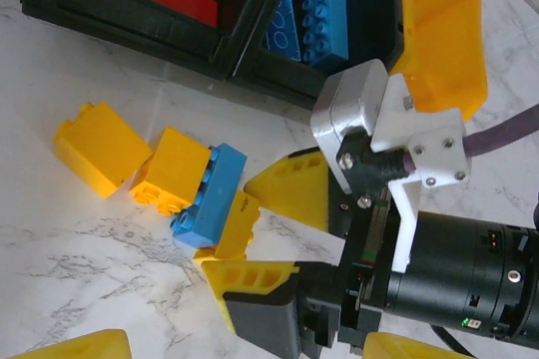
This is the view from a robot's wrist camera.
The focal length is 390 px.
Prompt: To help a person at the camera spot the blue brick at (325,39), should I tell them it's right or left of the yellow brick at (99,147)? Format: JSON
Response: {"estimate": "right"}

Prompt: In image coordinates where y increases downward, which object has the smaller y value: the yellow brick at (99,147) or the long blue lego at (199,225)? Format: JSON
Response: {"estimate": "the yellow brick"}

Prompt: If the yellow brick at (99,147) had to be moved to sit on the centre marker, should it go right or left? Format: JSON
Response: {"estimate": "right"}

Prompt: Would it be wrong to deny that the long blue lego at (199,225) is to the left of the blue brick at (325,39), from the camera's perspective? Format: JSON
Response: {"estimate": "yes"}

